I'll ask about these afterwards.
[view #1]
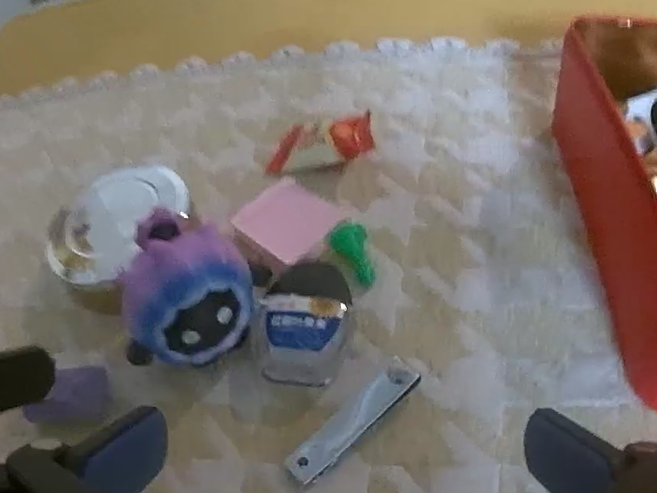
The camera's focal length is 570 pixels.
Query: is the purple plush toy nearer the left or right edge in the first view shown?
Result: Left
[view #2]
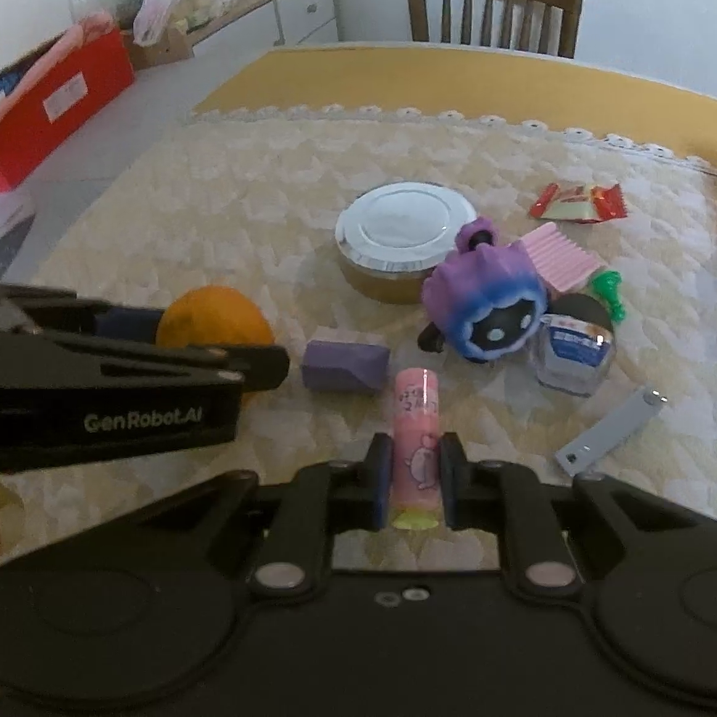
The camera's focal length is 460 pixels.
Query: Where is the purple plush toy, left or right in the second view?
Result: Right
